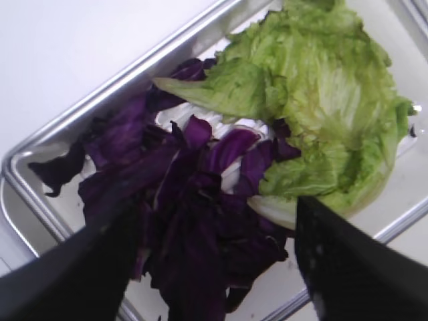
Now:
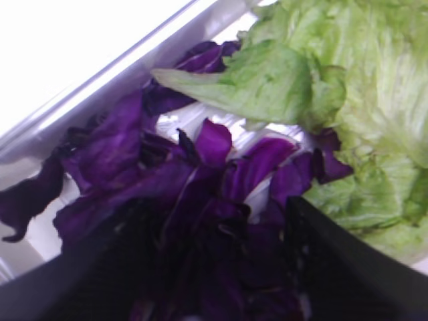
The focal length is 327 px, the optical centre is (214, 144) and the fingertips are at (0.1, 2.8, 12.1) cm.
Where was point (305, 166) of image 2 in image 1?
[267, 151]
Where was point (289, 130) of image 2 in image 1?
[254, 124]
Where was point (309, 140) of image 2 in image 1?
[270, 131]
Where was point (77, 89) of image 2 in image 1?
[100, 91]
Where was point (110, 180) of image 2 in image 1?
[120, 157]
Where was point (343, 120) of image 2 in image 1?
[294, 115]
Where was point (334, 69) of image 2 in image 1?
[279, 77]
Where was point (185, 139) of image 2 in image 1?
[176, 128]
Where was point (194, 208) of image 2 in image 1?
[180, 179]
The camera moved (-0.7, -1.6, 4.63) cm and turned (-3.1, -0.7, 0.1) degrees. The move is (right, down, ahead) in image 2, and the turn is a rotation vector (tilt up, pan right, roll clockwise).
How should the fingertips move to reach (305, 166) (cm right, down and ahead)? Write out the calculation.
In image 1: (267, 151)
Lens distortion: small
Without the rotation = (267, 151) rotated by (3.1, 0.7, -0.1) degrees = (271, 133)
Parallax in x = 271 - 305 = -34 px
Pixels from centre = 271 - 214 = 57 px
Depth = (focal length * move right - pixels from centre * move ahead) / parallax = (327 * (-0.7) - 57 * 4.63) / (-34) = (-228.9 - 263.91) / (-34) = -492.81 / (-34) = 14.5 cm
Right of the camera = (x - centre x) * depth / focal length = (305 - 214) * 14.5 / 327 = 4.0 cm
Down from the camera = (y - centre y) * depth / focal length = (166 - 144) * 14.5 / 327 = 1.0 cm
Offset = (right, down, depth) - fingertips = (4.0, 1.0, 14.5) - (0.1, 2.8, 12.1) = (3.9, -1.8, 2.4) cm
Between the fingers? no
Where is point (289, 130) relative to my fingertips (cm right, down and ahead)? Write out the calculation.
In image 1: (254, 124)
Lens distortion: small
Without the rotation = (254, 124) rotated by (3.1, 0.7, -0.1) degrees = (258, 106)
Parallax in x = 258 - 289 = -31 px
Pixels from centre = 258 - 214 = 44 px
Depth = (focal length * move right - pixels from centre * move ahead) / parallax = (327 * (-0.7) - 44 * 4.63) / (-31) = (-228.9 - 203.72) / (-31) = -432.62 / (-31) = 14.0 cm
Right of the camera = (x - centre x) * depth / focal length = (289 - 214) * 14.0 / 327 = 3.2 cm
Down from the camera = (y - centre y) * depth / focal length = (130 - 144) * 14.0 / 327 = -0.6 cm
Offset = (right, down, depth) - fingertips = (3.2, -0.6, 14.0) - (0.1, 2.8, 12.1) = (3.1, -3.4, 1.9) cm
Between the fingers? no
